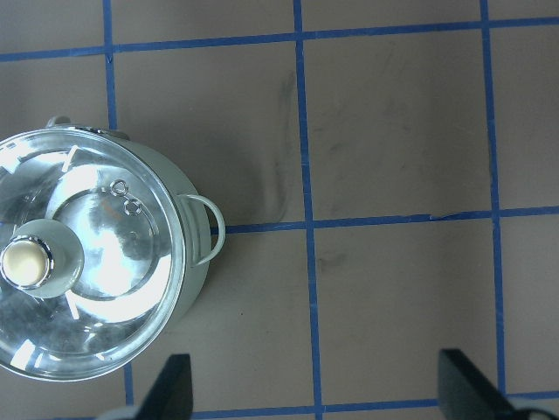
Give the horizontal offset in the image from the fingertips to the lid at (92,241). I'd say 21.4 centimeters to the left.
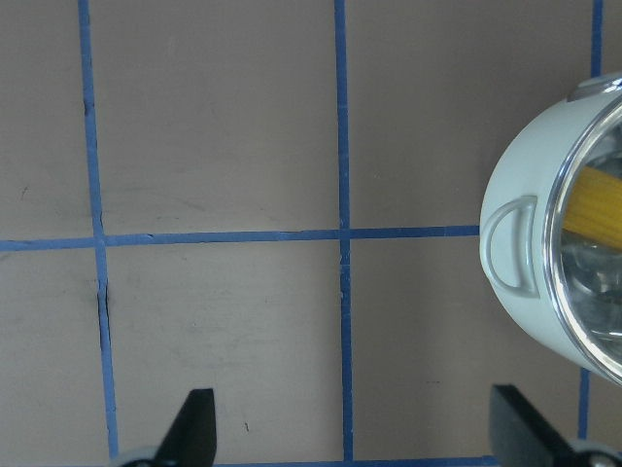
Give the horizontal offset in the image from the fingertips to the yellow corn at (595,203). I'd say 20.3 centimeters to the right.
